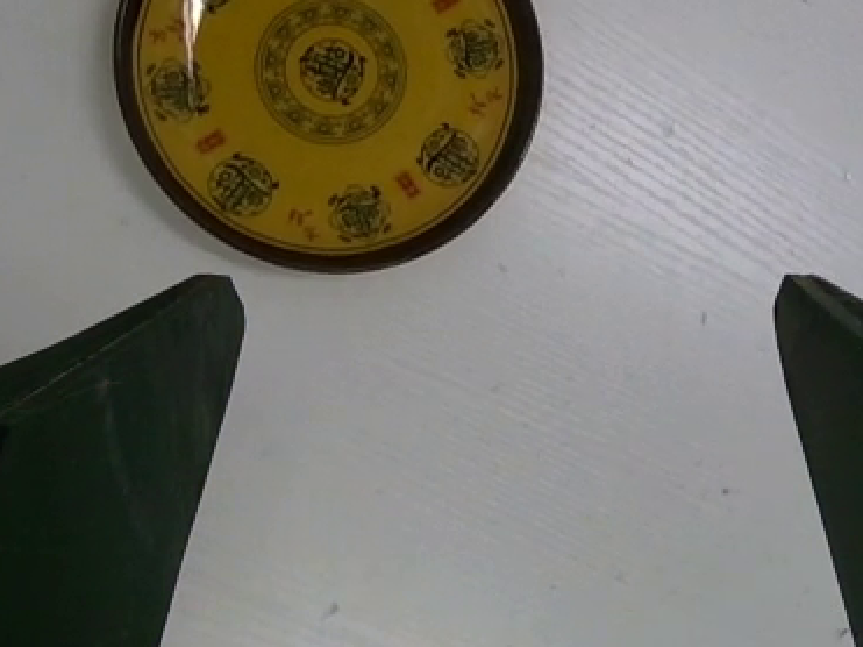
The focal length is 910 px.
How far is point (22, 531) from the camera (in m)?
0.092
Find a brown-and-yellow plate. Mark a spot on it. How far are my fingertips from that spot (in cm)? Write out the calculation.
Where the fingertips would meet: at (502, 293), depth ~ 14.9 cm
Brown-and-yellow plate: at (329, 52), depth ~ 33.5 cm
Ahead = object depth - fingertip depth = 33.5 - 14.9 = 18.6 cm
Right of the fingertips ~ -7.1 cm
Down from the fingertips ~ -6.8 cm
Total distance = sqrt(ahead**2 + right**2 + down**2) = sqrt(18.6**2 + (-7.1)**2 + (-6.8)**2) = 21.0 cm
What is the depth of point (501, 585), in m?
0.353
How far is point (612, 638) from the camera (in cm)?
36.7
